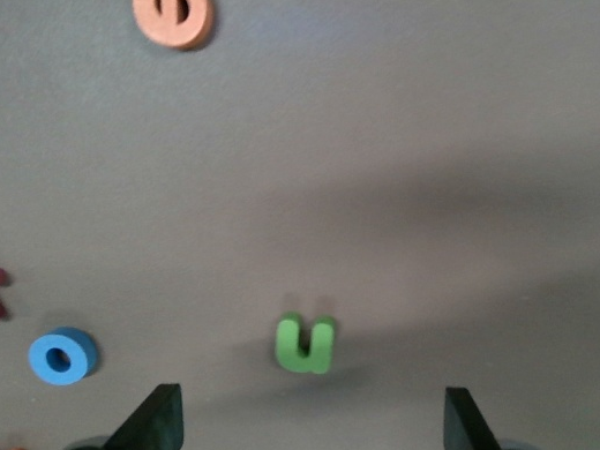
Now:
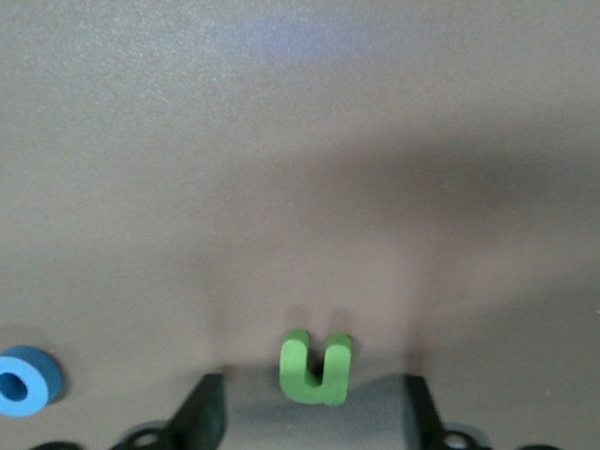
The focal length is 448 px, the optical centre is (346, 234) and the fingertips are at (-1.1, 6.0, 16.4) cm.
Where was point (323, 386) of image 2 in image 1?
[310, 358]
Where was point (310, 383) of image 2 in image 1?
[300, 355]
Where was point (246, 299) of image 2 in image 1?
[250, 288]
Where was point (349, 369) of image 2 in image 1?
[332, 344]
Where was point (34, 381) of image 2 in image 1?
[76, 355]
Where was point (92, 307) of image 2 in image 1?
[126, 295]
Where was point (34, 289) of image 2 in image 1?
[79, 280]
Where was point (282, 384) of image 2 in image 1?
[277, 356]
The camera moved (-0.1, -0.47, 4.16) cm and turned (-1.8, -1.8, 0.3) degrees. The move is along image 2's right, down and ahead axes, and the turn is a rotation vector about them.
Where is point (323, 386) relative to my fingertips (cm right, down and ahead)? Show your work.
In image 1: (310, 358)
Lens distortion: small
Without the rotation = (310, 358) rotated by (1.8, 1.8, -0.3) degrees = (325, 343)
Parallax in y = 343 − 386 = -43 px
Pixels from centre = 343 − 234 = 109 px
Depth = (focal length × move down − pixels from centre × move ahead) / parallax = (448 × (-0.47) − 109 × 4.16) / (-43) = (-210.56 − 453.44) / (-43) = -664 / (-43) = 15.4 cm
Right of the camera = (x − centre x) × depth / focal length = (323 − 346) × 15.4 / 448 = -0.8 cm
Down from the camera = (y − centre y) × depth / focal length = (386 − 234) × 15.4 / 448 = 5.2 cm
From the fingertips = (right, down, depth) − fingertips = (-0.8, 5.2, 15.4) − (-1.1, 6.0, 16.4) = (0.3, -0.8, -1.0) cm
Would the fingertips close on that exact spot? yes
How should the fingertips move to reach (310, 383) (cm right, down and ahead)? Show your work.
In image 1: (300, 355)
Lens distortion: small
Without the rotation = (300, 355) rotated by (1.8, 1.8, -0.3) degrees = (315, 340)
Parallax in y = 340 − 383 = -43 px
Pixels from centre = 340 − 234 = 106 px
Depth = (focal length × move down − pixels from centre × move ahead) / parallax = (448 × (-0.47) − 106 × 4.16) / (-43) = (-210.56 − 440.96) / (-43) = -651.52 / (-43) = 15.2 cm
Right of the camera = (x − centre x) × depth / focal length = (310 − 346) × 15.2 / 448 = -1.2 cm
Down from the camera = (y − centre y) × depth / focal length = (383 − 234) × 15.2 / 448 = 5.1 cm
From the fingertips = (right, down, depth) − fingertips = (-1.2, 5.1, 15.2) − (-1.1, 6.0, 16.4) = (-0.1, -0.9, -1.2) cm
Would the fingertips close on that exact spot? maybe
